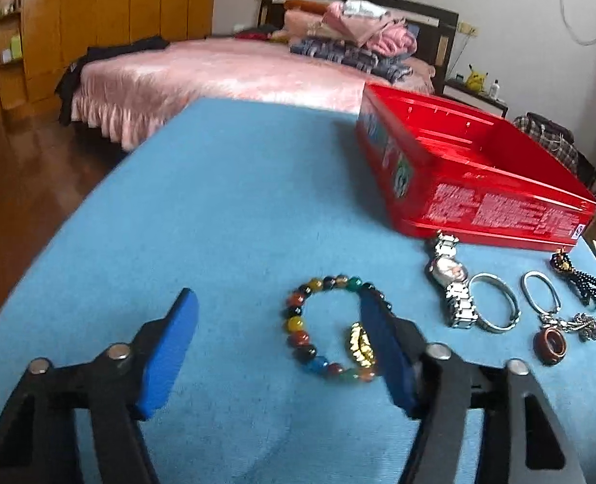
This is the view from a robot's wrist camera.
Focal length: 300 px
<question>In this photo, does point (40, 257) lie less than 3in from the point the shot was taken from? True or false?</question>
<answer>False.</answer>
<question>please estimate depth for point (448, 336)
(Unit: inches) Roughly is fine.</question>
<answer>6</answer>
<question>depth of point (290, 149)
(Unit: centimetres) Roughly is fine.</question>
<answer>30</answer>
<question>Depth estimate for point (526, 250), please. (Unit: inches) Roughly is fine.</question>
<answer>9</answer>
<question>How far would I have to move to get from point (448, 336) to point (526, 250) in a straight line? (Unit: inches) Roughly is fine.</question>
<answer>6</answer>
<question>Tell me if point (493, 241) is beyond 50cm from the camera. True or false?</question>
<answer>False.</answer>
